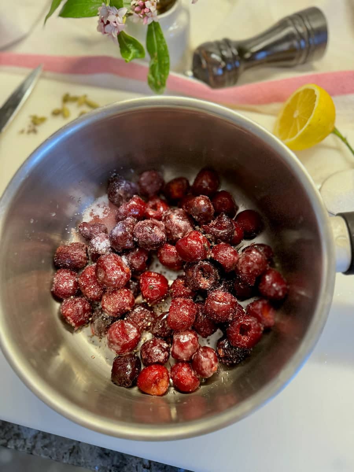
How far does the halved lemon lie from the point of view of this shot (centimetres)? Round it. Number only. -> 44
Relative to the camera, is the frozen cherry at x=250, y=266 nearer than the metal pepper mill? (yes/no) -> Yes
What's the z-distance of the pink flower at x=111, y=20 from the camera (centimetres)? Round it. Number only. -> 38
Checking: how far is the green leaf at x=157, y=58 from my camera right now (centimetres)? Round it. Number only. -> 43
